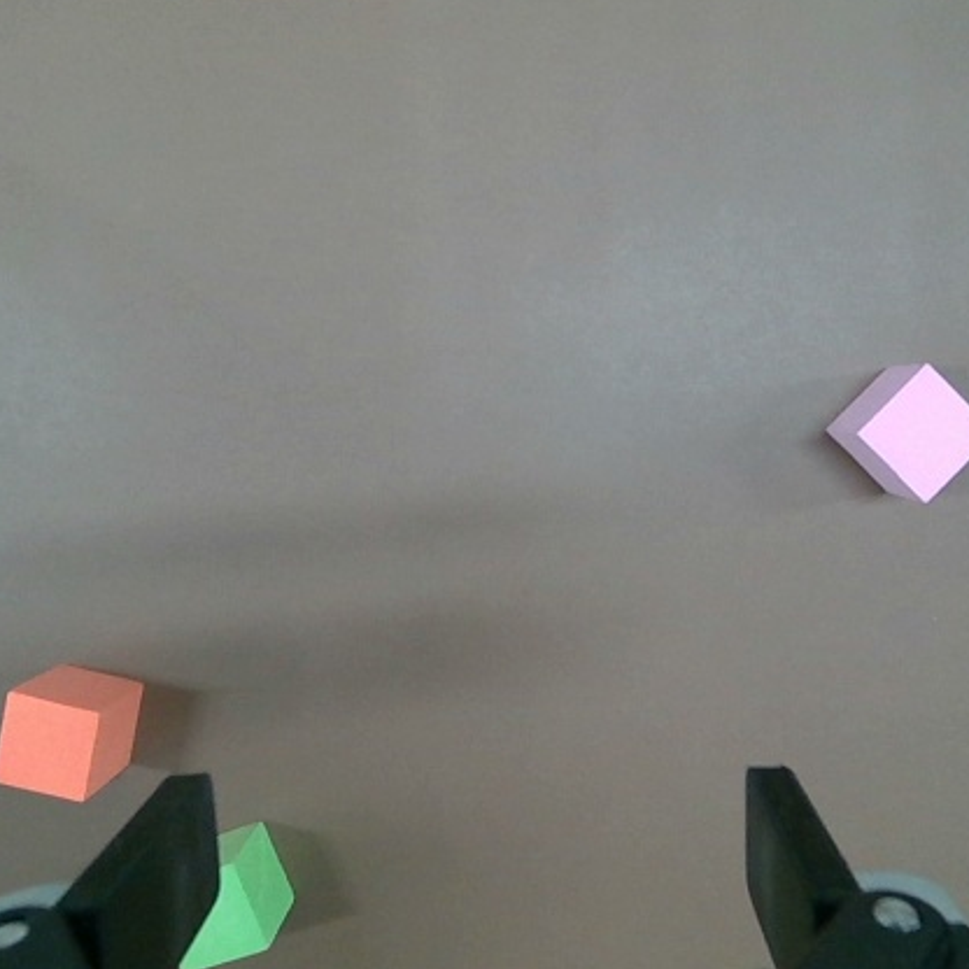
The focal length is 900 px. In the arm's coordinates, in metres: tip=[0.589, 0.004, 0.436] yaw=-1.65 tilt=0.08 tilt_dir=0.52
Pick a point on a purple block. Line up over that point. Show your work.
Purple block: pixel (914, 432)
Going straight down, the gripper lands at: (551, 508)
Gap right in the picture ≈ 0.218 m
Gap up in the picture ≈ 0.050 m
Picture right, in the arm's axes = (cos(yaw), sin(yaw)) = (cos(-1.65), sin(-1.65)) = (-0.079, -0.997)
Picture up, in the arm's axes = (-sin(yaw), cos(yaw)) = (0.997, -0.079)
Move = gap right × picture right + gap up × picture up = 0.218 × (-0.079, -0.997) + 0.050 × (0.997, -0.079) = (0.033, -0.221) m
Goal = tip + move = (0.589, 0.004) + (0.033, -0.221) = (0.622, -0.217) m
Distance to move = √(0.033² + (-0.221)²) = 0.223 m
Lined up already (within 0.02 m)? 0.223 ≥ 0.02, so no
